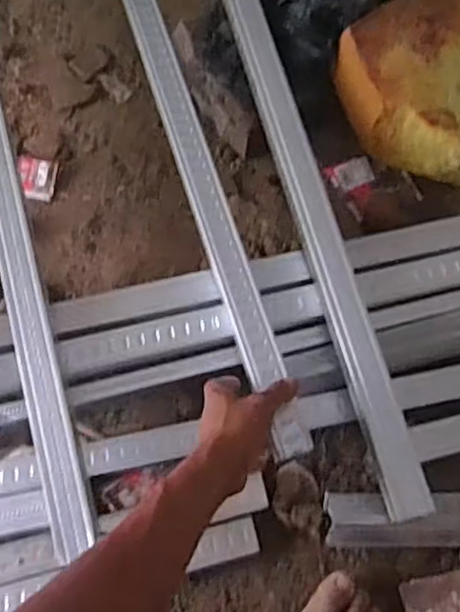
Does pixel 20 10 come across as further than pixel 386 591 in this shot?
Yes

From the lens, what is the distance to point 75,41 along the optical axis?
0.936 meters

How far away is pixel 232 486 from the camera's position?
523 mm

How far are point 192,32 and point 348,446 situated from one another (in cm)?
54.9

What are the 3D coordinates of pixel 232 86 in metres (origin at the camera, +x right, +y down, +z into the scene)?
(0.003, -0.273, 0.799)

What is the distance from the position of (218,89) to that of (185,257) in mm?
222

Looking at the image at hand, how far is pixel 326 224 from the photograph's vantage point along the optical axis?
67.7 cm

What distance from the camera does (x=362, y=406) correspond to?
2.065 feet

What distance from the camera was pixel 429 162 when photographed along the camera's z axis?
0.785m

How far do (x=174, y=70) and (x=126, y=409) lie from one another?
0.385 meters

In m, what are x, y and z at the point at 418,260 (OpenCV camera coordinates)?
(0.204, -0.051, 0.709)

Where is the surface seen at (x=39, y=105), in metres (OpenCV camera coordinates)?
(-0.266, -0.282, 0.901)

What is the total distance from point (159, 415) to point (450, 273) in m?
0.352

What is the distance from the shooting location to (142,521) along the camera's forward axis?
0.429m

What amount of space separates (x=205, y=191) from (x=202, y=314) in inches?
5.12

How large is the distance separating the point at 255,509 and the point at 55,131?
1.859 feet

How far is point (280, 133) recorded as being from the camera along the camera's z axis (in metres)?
0.705

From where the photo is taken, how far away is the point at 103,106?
0.898 m

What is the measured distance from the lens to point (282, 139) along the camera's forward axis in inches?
27.69
